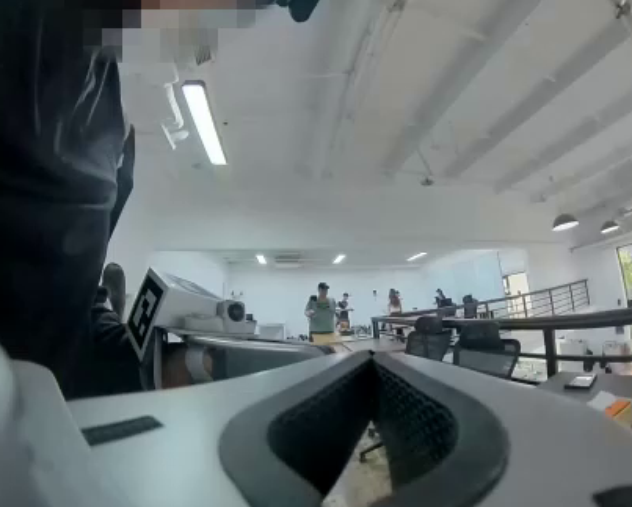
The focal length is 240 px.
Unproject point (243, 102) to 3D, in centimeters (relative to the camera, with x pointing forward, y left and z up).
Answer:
(242.8, 88.4, 166.1)

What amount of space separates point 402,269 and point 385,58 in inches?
152.43

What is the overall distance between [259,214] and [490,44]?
384.7 centimetres

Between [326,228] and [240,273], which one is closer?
[326,228]

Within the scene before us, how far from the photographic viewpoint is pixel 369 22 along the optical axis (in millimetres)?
1436

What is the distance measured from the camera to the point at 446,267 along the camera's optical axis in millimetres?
4607

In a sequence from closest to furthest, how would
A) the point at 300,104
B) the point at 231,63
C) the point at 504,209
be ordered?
the point at 231,63 < the point at 300,104 < the point at 504,209

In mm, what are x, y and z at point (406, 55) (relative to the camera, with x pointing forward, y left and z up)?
(1812, -810, 2011)

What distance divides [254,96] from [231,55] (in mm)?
538

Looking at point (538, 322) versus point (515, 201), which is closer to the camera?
point (538, 322)

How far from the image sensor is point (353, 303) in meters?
4.80

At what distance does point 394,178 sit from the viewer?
3.92 m

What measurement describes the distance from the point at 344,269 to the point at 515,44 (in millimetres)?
4556

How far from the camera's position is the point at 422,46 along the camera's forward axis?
168.4 cm

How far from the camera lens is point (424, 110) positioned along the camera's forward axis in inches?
97.57

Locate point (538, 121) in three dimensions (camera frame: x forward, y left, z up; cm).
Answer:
(217.3, -316.2, 197.1)

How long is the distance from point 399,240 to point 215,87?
3.38 meters

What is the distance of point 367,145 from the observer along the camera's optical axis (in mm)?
3175

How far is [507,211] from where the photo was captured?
3795 mm

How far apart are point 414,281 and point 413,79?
3815 mm

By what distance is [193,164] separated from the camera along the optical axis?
332.5 centimetres

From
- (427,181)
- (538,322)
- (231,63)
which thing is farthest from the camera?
(427,181)

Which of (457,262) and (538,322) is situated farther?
(457,262)
